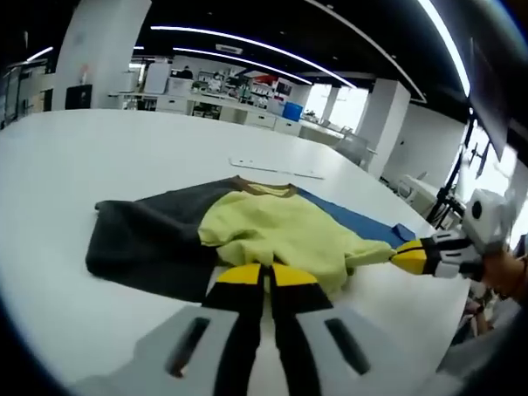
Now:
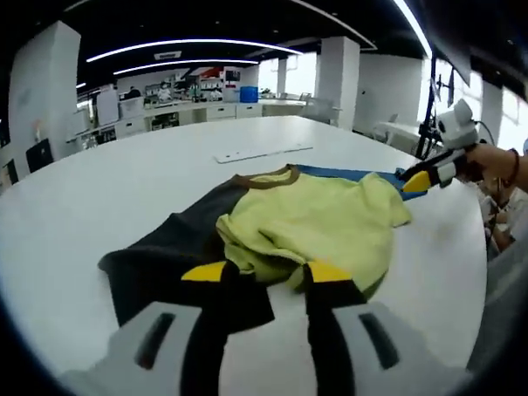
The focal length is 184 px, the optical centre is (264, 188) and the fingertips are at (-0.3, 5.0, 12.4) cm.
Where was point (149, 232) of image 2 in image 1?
[147, 197]
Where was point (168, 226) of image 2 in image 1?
[163, 198]
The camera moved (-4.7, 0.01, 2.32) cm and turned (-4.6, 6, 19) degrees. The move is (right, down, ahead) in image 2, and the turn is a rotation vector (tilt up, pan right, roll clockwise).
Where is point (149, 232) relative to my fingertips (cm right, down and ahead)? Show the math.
Same point in image 1: (147, 197)
Lens distortion: too large to triangulate
Depth ≈ 21.1 cm
Right of the camera ≈ -15.7 cm
Down from the camera ≈ 6.0 cm
Offset = (right, down, depth) - fingertips = (-15.7, 6.0, 21.1) - (-0.3, 5.0, 12.4) = (-15.4, 1.0, 8.7) cm
Would the fingertips close on that exact spot? no
